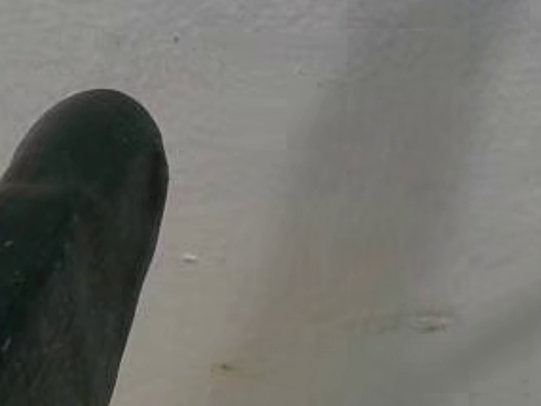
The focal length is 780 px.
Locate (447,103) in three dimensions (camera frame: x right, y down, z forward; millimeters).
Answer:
(49, -28, 213)

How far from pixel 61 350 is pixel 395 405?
26.0 centimetres

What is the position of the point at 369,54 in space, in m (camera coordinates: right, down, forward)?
(0.026, -0.040, 0.203)

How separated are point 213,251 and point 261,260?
16mm

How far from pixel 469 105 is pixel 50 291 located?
16.7 cm

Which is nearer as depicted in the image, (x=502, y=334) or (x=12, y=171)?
(x=12, y=171)

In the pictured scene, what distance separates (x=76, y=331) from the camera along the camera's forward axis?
0.075 metres

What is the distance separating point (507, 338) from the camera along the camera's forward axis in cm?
28.3

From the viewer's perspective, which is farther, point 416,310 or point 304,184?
point 416,310

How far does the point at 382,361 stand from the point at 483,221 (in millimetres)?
78

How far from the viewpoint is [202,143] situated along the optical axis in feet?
0.745

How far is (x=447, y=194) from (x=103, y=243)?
173 mm

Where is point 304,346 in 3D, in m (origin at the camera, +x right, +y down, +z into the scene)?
(0.013, 0.052, 0.291)

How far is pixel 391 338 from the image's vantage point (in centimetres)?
28.6

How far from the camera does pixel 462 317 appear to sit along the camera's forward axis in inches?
10.89

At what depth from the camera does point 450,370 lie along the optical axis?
0.297 metres

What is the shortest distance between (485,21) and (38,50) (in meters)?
0.116

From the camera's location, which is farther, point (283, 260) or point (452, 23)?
point (283, 260)

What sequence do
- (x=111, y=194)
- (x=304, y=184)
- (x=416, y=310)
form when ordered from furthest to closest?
(x=416, y=310), (x=304, y=184), (x=111, y=194)

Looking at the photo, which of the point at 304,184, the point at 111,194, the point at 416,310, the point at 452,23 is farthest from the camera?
the point at 416,310

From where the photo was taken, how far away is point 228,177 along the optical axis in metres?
0.237

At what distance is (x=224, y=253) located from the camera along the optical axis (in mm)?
259

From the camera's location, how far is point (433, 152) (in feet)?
0.743
